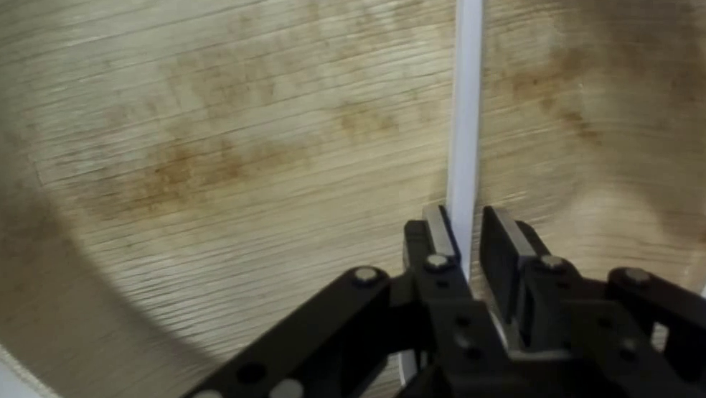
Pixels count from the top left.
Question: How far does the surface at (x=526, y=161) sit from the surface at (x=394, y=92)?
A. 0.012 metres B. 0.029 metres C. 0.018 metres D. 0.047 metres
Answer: D

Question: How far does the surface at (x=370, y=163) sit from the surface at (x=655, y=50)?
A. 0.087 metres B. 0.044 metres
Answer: A

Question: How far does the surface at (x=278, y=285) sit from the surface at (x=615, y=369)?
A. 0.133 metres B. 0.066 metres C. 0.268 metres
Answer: A

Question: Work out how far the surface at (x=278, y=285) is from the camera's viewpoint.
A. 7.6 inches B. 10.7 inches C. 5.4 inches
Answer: A

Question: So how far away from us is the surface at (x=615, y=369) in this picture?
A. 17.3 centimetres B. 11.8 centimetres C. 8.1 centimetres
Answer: C

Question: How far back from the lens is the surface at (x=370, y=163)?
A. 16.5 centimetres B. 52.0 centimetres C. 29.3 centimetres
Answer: A

